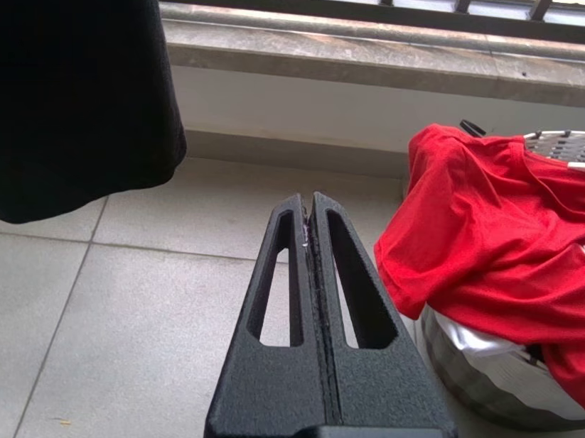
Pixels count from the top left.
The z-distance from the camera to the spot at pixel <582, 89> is 32.2 in.
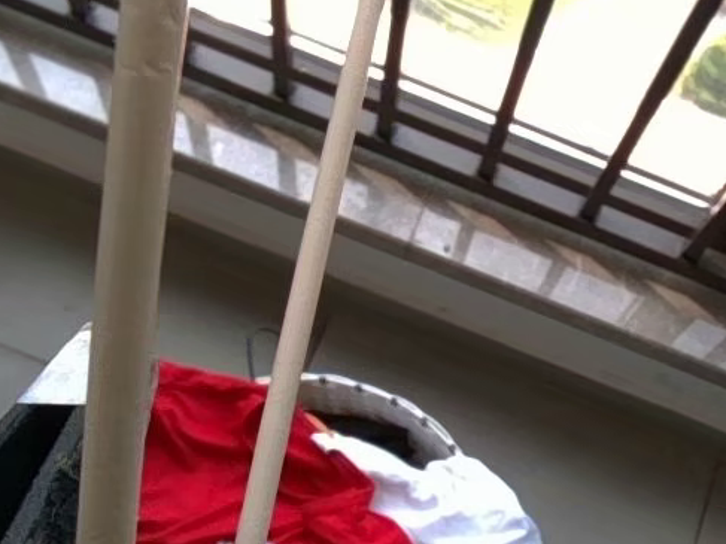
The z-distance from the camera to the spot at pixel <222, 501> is 37.4 in.
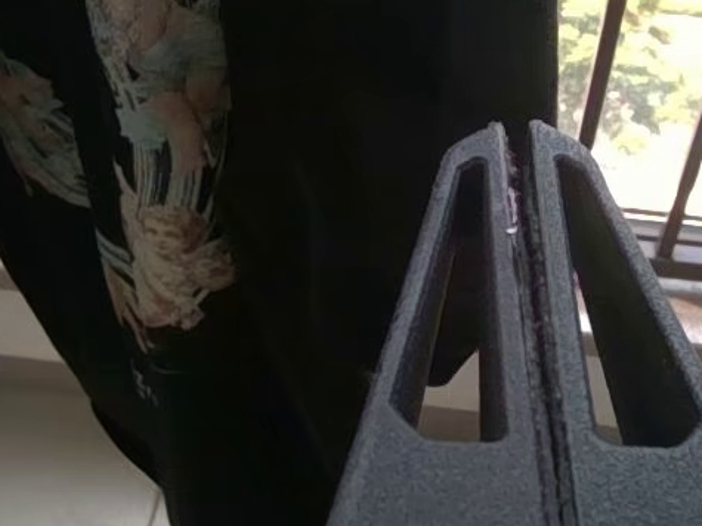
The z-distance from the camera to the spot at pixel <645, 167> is 45.6 in.
